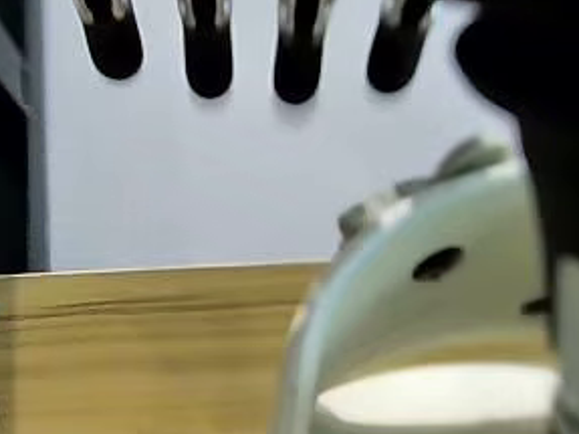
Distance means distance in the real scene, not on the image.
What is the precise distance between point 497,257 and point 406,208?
0.058ft

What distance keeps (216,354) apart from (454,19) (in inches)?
11.94

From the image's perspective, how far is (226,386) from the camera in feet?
0.36

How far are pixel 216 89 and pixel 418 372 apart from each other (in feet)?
0.38

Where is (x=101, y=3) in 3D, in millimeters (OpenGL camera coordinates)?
(-44, 51, -155)

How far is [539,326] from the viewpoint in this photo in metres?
0.10

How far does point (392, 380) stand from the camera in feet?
0.35

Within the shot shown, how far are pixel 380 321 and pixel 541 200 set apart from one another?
5.1cm

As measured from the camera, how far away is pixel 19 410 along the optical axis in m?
0.11

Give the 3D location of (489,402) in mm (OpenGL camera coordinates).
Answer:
(33, -31, -101)

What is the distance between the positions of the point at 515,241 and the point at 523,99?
47 mm

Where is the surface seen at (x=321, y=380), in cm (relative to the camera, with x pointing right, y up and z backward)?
(0.5, -2.7, -10.0)

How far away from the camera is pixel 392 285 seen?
3.81 inches

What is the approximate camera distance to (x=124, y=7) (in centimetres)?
16.4

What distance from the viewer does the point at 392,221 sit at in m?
0.09

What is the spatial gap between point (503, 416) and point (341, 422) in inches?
1.04

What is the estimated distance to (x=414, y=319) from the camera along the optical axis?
0.10 meters

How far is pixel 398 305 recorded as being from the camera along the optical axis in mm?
100
